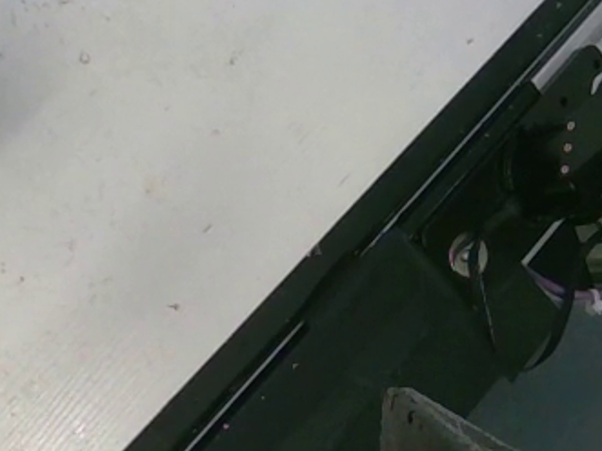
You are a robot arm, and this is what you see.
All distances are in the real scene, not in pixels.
The direct distance between the point at column 461, row 259 and the point at column 206, row 353 works out to 186 mm.
The point at column 206, row 353 is at a depth of 466 mm.
Looking through the camera, the point at column 162, row 170 is about 461 mm away.
The segment joining the point at column 166, row 388 and the point at column 162, row 170 has a length of 128 mm.
The depth of the point at column 419, row 197 is 543 mm.
The range from the camera to the point at column 461, row 259 is 543 mm.
From the look of it, the point at column 166, row 388 is 453 mm from the camera.
The segment joining the point at column 419, row 197 and the point at column 48, row 322 has a length of 258 mm.
